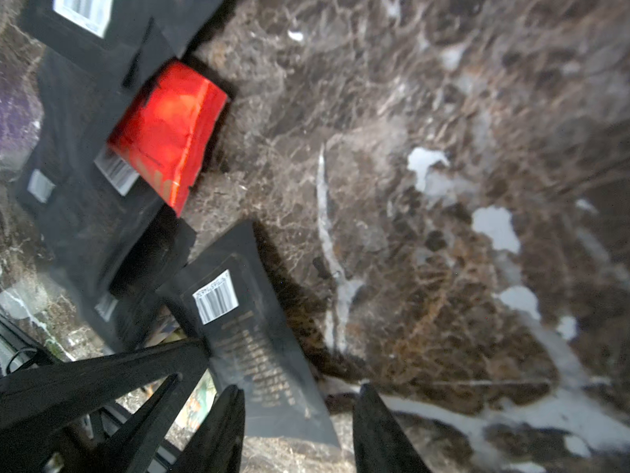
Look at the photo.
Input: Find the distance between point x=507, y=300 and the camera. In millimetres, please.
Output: 77 mm
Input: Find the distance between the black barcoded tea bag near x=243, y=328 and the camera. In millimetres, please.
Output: 115 mm
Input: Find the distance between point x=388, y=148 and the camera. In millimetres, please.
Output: 83 mm
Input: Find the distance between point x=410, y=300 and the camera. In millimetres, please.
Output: 88 mm
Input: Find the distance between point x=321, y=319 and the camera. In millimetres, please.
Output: 105 mm
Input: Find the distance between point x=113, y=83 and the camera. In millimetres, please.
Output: 100 mm
